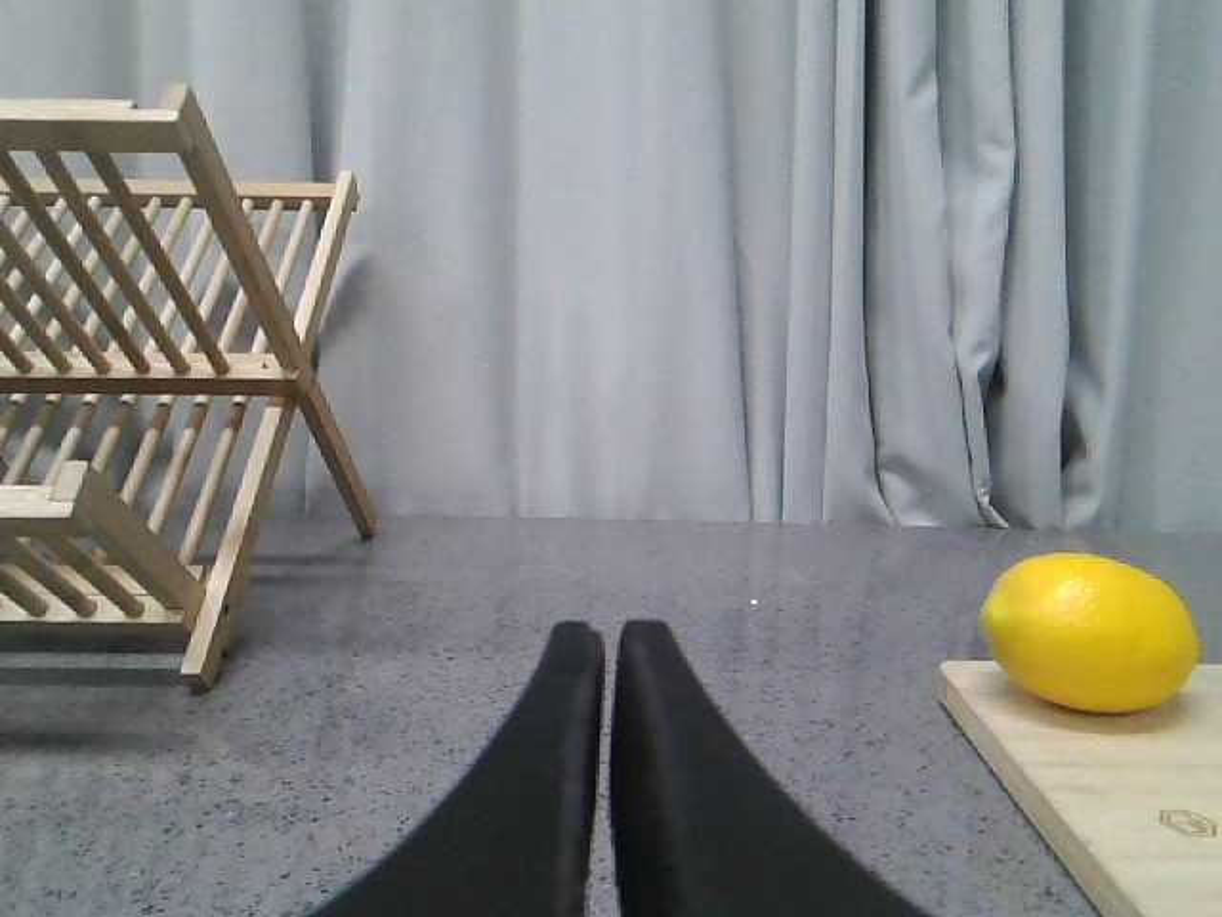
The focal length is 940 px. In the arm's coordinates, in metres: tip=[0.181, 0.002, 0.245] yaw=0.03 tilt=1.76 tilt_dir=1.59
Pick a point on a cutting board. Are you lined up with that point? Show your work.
Cutting board: at (1121, 791)
Going straight down, the gripper lands: below the picture
Offset right in the picture ≈ 0.185 m
Offset up in the picture ≈ 0.196 m
Picture right, in the arm's axes = (cos(yaw), sin(yaw)) = (cos(0.03), sin(0.03)) = (1.000, 0.030)
Picture up, in the arm's axes = (-sin(yaw), cos(yaw)) = (-0.030, 1.000)
Move = offset right * picture right + offset up * picture up = 0.185 * (1.000, 0.030) + 0.196 * (-0.030, 1.000) = (0.179, 0.202) m
Goal = tip + move = (0.181, 0.002) + (0.179, 0.202) = (0.360, 0.204) m
Length of the move = sqrt(0.179^2 + 0.202^2) = 0.270 m
Lined up (within 0.02 m)? 0.270 >= 0.02, so no
